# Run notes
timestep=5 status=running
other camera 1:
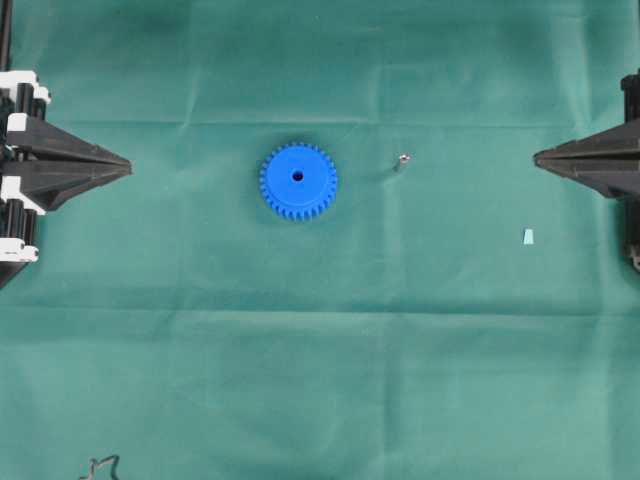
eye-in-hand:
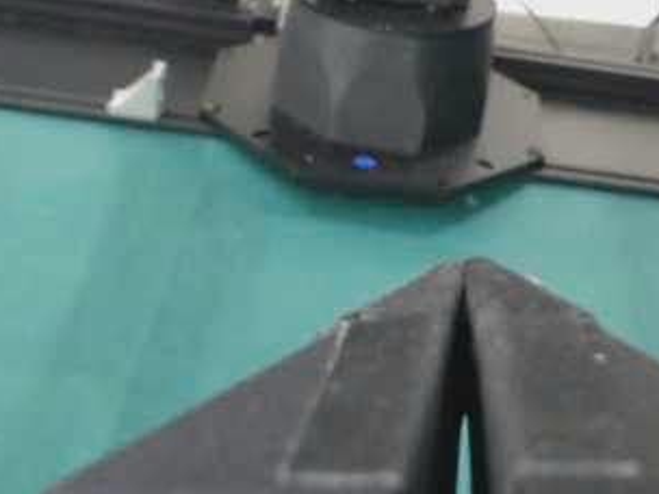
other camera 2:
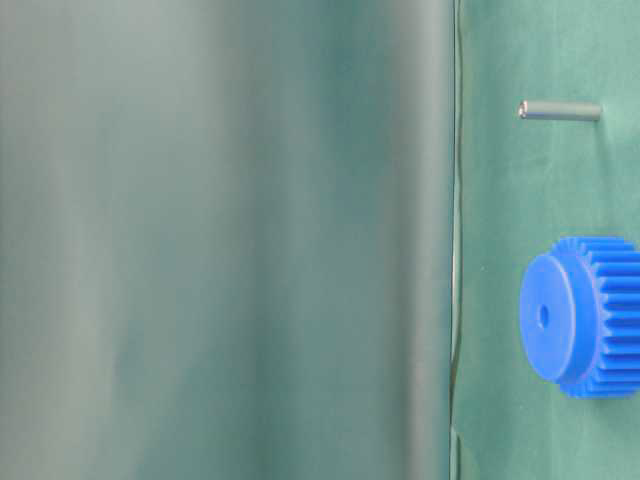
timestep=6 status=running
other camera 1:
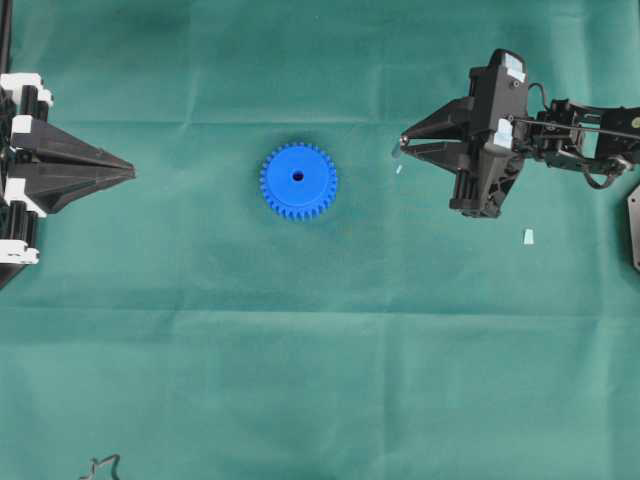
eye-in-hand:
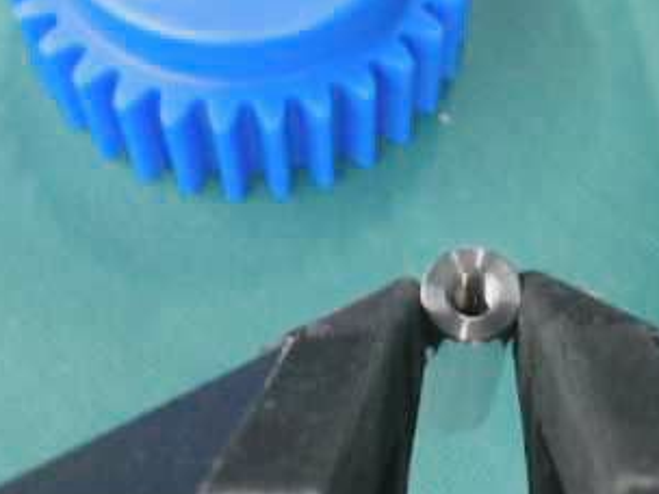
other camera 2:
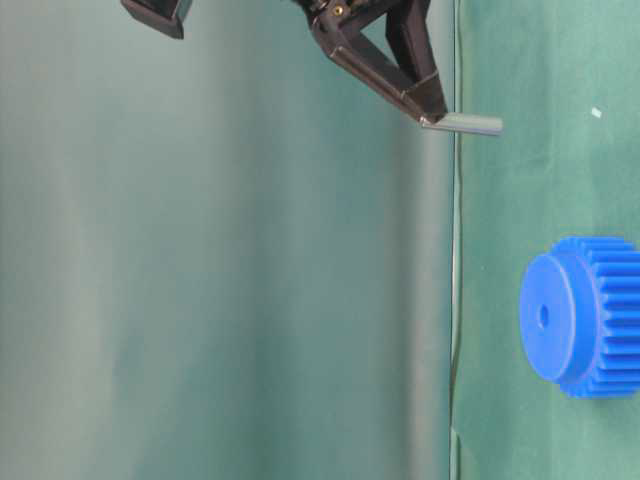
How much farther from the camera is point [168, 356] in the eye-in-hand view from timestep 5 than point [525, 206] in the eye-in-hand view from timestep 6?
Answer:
14.3 inches
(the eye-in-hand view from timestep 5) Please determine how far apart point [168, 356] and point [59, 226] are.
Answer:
4.9 inches
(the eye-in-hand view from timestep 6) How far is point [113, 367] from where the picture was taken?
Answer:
9.1 inches
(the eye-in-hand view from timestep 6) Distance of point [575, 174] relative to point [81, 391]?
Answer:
3.7 inches
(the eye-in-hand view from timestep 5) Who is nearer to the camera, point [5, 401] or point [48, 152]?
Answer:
point [5, 401]
